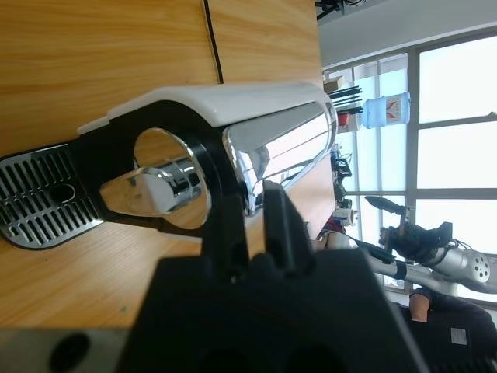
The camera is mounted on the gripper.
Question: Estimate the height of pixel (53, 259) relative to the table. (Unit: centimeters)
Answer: Its height is 0.0 cm.

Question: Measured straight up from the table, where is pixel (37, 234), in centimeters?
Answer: Its height is 2.5 cm.

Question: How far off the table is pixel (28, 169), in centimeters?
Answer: It's 2.5 cm up.

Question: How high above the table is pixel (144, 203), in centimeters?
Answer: It's 17.2 cm up.

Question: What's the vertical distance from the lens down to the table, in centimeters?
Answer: The camera is at 29.6 cm.

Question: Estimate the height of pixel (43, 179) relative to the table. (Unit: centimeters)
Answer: Its height is 2.5 cm.

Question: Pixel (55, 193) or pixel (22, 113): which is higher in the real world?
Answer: It's pixel (55, 193).

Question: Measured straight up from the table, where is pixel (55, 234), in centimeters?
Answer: It's 2.5 cm up.

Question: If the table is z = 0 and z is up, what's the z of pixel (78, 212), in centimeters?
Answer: It's 2.5 cm up.

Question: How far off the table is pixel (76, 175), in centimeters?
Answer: Its height is 2.6 cm.

